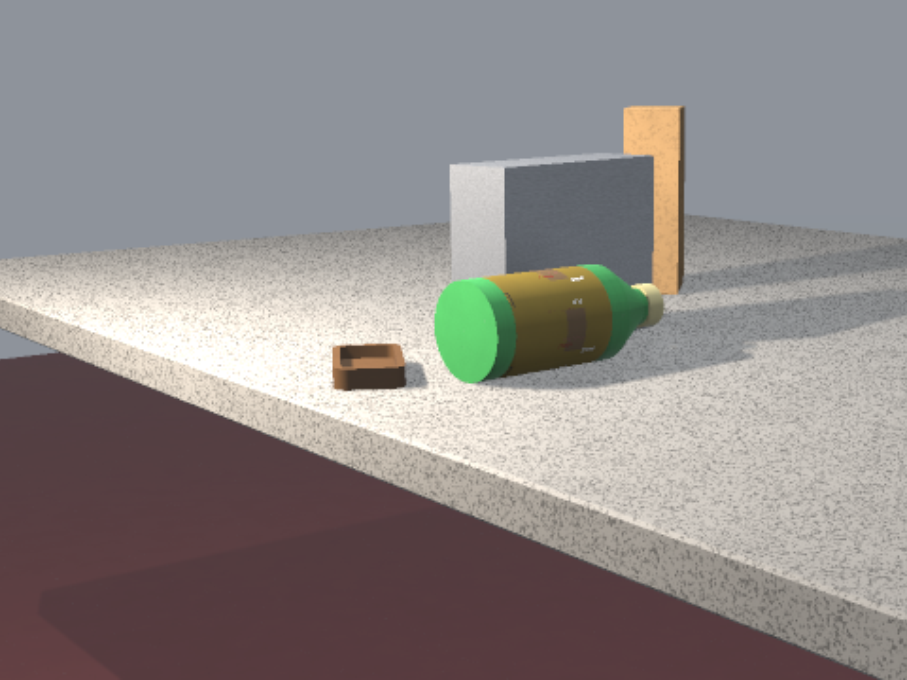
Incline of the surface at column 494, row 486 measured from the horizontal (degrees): 89
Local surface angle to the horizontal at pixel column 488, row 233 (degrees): 90
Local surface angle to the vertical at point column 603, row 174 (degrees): 0
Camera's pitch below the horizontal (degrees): 10
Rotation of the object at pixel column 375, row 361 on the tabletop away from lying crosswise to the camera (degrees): 86
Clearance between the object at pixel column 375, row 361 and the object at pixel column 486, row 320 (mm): 23
